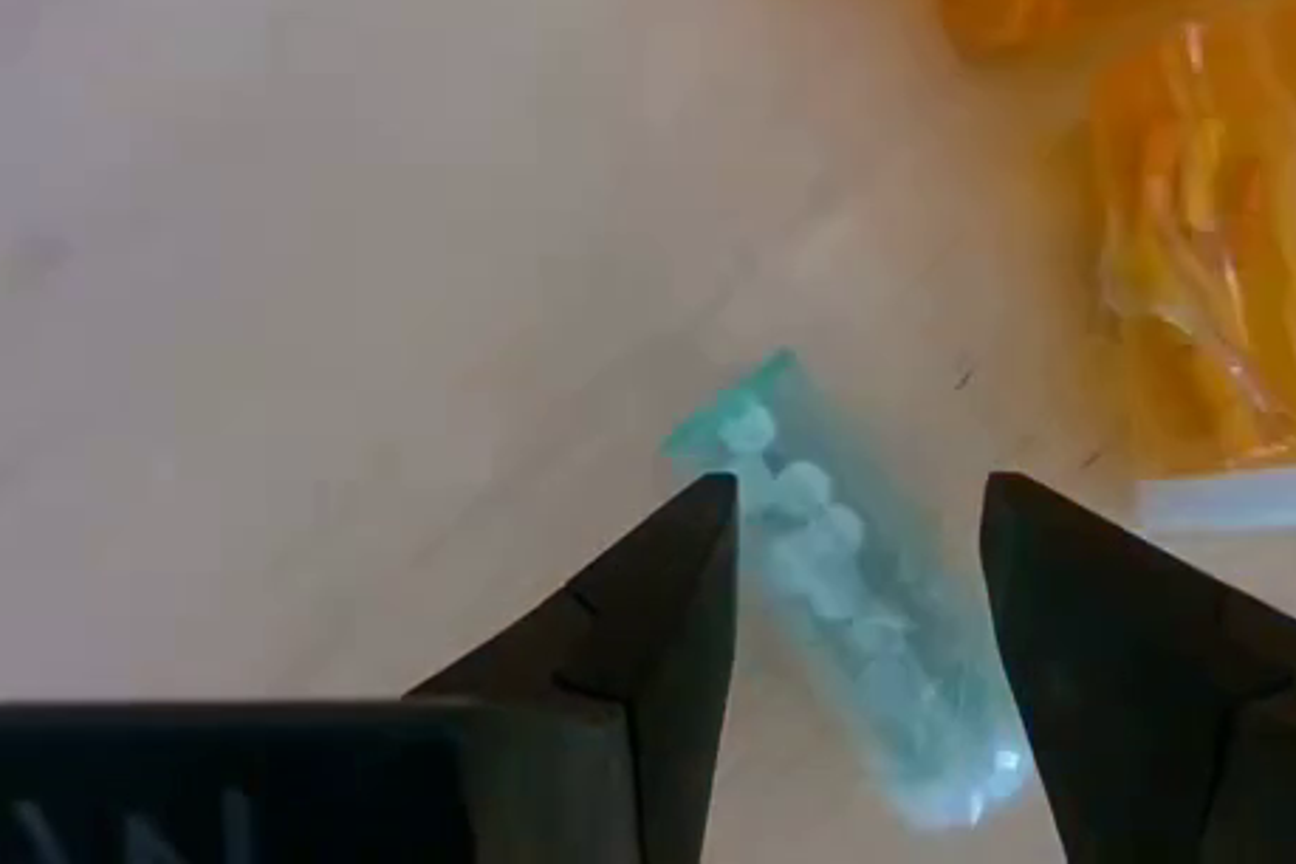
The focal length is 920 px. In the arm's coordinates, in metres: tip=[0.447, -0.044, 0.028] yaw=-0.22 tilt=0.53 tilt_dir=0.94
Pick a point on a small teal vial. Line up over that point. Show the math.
Small teal vial: pixel (854, 597)
Going straight down, the gripper lands at: (798, 521)
Error right in the picture: about 0.009 m
Error up in the picture: about -0.011 m
Picture right, in the arm's axes = (cos(yaw), sin(yaw)) = (cos(-0.22), sin(-0.22)) = (0.976, -0.218)
Picture up, in the arm's axes = (-sin(yaw), cos(yaw)) = (0.218, 0.976)
Move = error right * picture right + error up * picture up = 0.009 * (0.976, -0.218) + (-0.011) * (0.218, 0.976) = (0.006, -0.013) m
Goal = tip + move = (0.447, -0.044) + (0.006, -0.013) = (0.453, -0.057) m
Distance to move = sqrt(0.006^2 + (-0.013)^2) = 0.014 m
Lined up already (within 0.02 m)? 0.014 < 0.02, so yes
